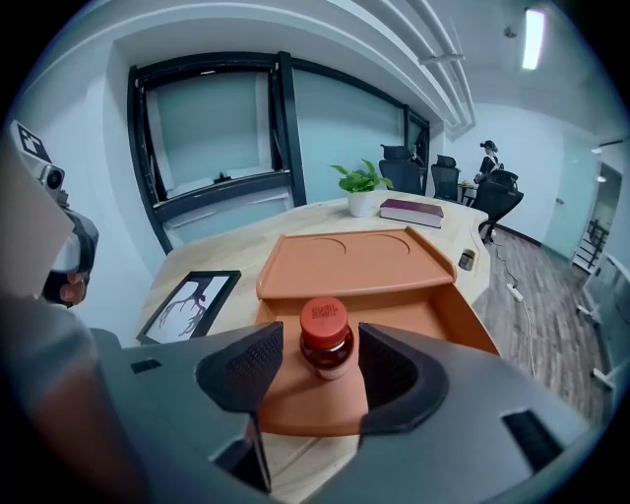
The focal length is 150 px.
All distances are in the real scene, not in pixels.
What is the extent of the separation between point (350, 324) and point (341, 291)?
60mm

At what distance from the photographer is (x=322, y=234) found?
0.273m

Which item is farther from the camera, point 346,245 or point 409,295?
point 346,245

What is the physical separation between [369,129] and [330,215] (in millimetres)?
1403

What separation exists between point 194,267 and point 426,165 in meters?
3.366

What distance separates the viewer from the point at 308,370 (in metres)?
0.138

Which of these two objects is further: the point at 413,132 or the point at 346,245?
the point at 413,132

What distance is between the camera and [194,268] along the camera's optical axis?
351 mm

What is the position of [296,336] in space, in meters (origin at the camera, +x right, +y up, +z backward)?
(-0.025, -0.110, -0.177)

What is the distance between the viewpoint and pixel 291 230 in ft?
1.650

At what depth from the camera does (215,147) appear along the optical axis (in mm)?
754

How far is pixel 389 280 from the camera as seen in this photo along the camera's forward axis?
0.164m

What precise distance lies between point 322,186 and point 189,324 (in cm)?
127.1

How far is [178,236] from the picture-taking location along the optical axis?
73.4 centimetres

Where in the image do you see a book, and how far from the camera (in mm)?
(410, 213), 460 mm

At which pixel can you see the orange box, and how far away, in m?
(359, 266), 0.192 m

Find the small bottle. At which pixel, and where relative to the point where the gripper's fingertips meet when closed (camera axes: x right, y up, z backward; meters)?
[324,341], offset (0.012, 0.001, 0.028)

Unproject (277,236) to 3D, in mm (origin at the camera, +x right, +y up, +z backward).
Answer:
(-128, 46, -474)

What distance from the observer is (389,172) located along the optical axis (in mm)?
1160

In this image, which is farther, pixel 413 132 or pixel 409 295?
pixel 413 132

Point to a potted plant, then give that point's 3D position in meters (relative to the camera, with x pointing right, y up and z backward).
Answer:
(363, 187), at (0.163, 0.220, -0.481)
